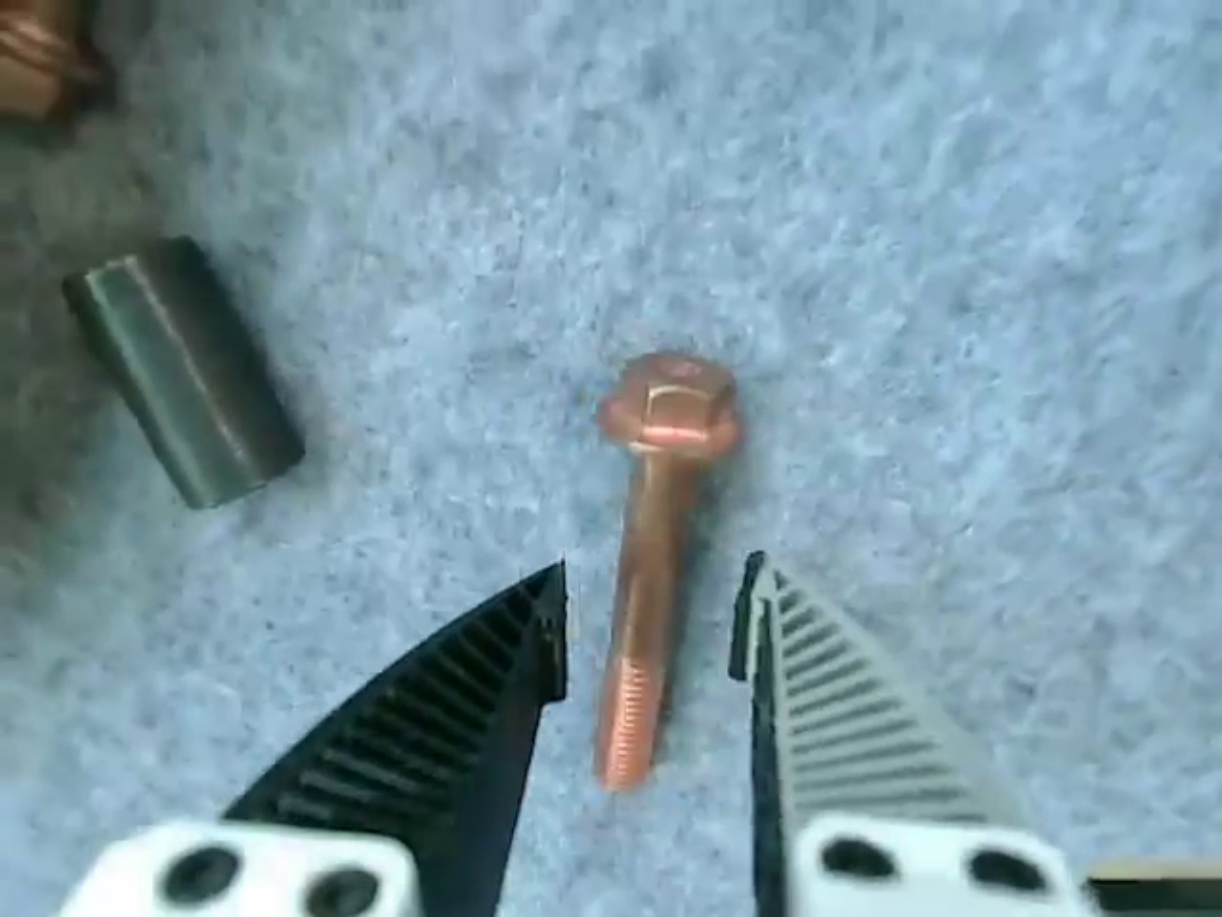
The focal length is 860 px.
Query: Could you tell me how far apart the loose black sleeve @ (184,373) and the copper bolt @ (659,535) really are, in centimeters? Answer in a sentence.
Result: The vector from the loose black sleeve @ (184,373) to the copper bolt @ (659,535) has a length of 6.8 centimeters.
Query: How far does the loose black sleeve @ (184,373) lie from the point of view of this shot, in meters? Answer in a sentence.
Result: The range from the camera to the loose black sleeve @ (184,373) is 0.112 meters.
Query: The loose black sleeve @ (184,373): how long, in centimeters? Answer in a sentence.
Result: Measured end to end, the loose black sleeve @ (184,373) is approximately 3.4 centimeters.
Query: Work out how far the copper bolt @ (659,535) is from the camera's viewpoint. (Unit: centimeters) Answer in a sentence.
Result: From where the picture was taken, the copper bolt @ (659,535) is about 12.5 centimeters away.
